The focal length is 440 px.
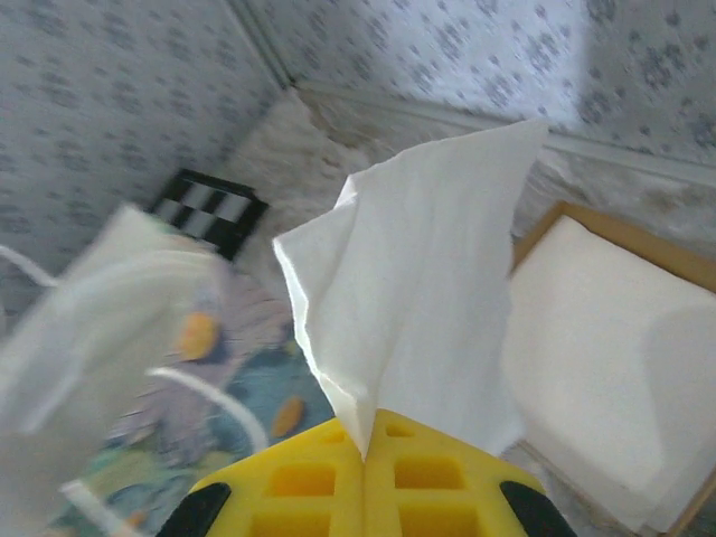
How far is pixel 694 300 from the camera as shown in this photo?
372mm

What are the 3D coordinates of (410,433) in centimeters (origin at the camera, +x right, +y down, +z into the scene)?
(0.9, 3.0, 8.0)

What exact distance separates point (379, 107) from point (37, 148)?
48.2 centimetres

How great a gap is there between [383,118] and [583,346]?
1.430ft

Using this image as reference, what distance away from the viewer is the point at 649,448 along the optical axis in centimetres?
33.3

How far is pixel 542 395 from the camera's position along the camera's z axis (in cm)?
36.8

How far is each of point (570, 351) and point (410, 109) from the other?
0.426 metres

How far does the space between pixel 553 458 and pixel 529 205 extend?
0.273 m

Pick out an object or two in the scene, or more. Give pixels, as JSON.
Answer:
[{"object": "single white napkin", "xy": [414, 290]}]

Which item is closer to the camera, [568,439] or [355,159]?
[568,439]

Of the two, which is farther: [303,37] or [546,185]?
[303,37]

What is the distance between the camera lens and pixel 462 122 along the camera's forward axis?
602 mm

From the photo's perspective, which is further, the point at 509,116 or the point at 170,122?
the point at 170,122

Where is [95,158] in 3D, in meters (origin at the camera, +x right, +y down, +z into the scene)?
(-0.391, -0.164, 0.641)

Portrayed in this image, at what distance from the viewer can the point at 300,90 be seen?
773 mm

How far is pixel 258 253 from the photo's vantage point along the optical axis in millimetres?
618

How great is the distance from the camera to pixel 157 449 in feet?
0.775

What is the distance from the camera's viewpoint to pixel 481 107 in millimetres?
597
